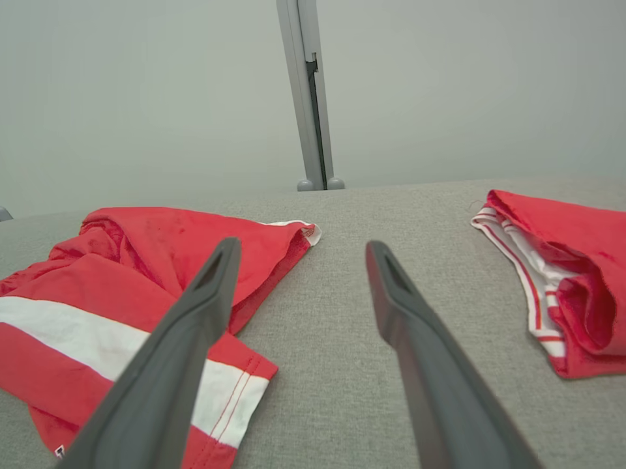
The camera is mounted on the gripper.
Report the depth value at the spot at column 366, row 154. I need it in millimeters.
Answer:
approximately 701 mm
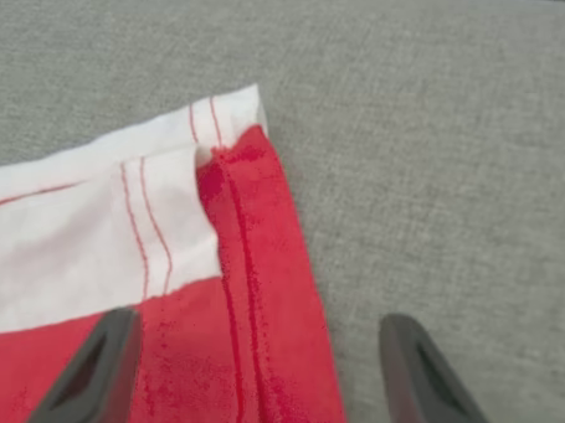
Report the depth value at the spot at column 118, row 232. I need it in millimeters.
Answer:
approximately 136 mm
